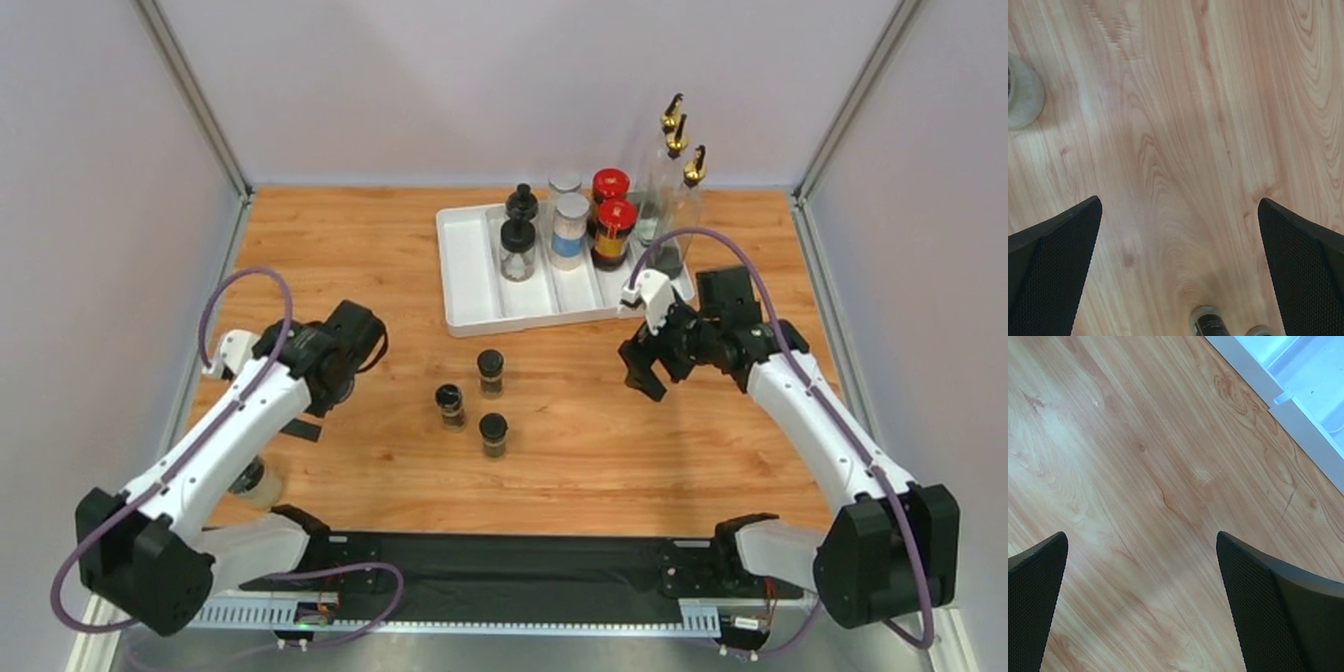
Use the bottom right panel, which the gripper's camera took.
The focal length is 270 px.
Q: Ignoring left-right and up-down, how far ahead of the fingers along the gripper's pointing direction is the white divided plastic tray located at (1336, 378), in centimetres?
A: 17.5 cm
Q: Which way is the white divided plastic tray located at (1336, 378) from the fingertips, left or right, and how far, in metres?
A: right 0.185 m
